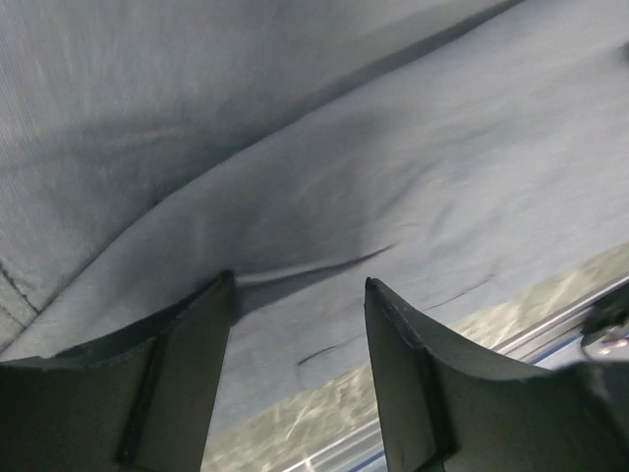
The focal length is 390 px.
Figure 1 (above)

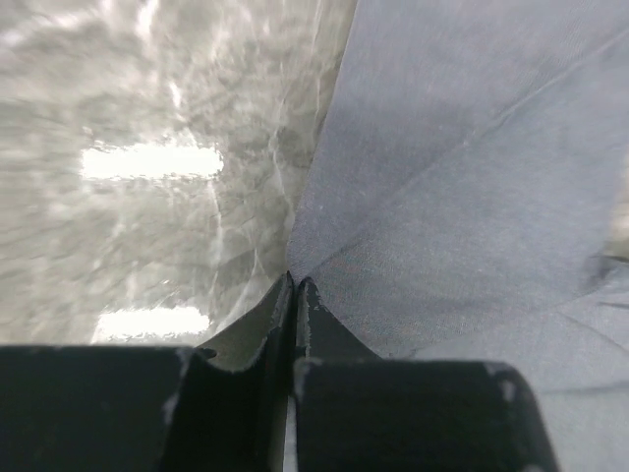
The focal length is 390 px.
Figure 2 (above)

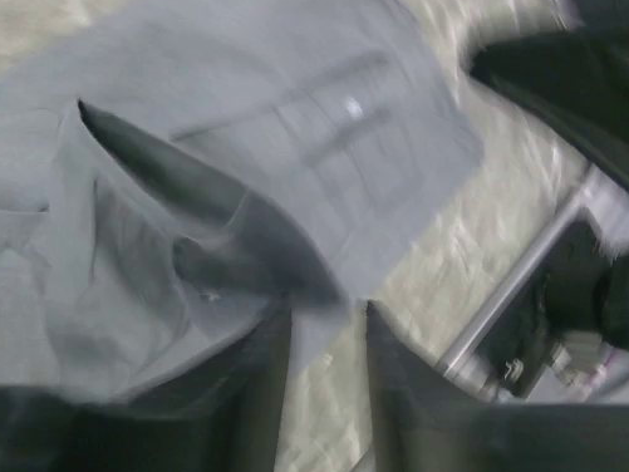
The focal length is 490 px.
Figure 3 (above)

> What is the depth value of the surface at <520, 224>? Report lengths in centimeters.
It's about 45.0 centimeters away.
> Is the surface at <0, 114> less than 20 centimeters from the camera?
no
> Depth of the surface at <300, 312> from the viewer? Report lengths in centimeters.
Looks like 34.8 centimeters.
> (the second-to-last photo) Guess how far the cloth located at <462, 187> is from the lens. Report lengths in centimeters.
Roughly 19.4 centimeters from the viewpoint.
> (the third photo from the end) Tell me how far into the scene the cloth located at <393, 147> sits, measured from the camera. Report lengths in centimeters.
Around 13.8 centimeters.
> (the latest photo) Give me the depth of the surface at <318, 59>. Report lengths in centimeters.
36.9 centimeters, roughly.
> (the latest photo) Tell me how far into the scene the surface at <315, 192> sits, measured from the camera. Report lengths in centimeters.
The surface at <315, 192> sits about 36.1 centimeters away.
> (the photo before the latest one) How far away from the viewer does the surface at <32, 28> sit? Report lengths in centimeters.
I'd estimate 15.6 centimeters.
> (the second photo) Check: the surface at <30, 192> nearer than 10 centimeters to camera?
no
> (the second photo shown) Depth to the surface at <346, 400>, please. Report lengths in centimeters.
Roughly 3.1 centimeters from the viewpoint.
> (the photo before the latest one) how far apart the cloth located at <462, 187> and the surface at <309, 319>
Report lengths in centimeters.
13.1 centimeters
